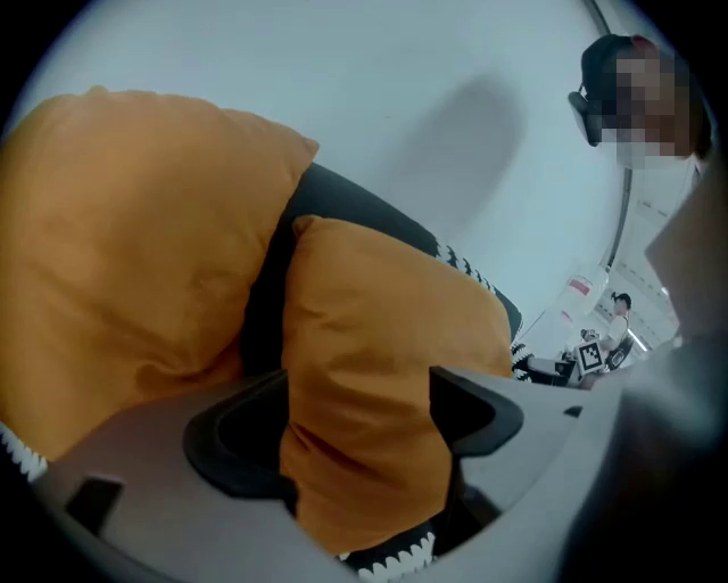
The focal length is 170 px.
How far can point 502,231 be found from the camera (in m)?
0.463

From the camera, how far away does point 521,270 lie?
1.788ft

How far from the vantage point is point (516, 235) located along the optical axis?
1.530 ft

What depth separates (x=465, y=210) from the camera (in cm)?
43.0

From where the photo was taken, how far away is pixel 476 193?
402 mm

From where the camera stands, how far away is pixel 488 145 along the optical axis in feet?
1.084
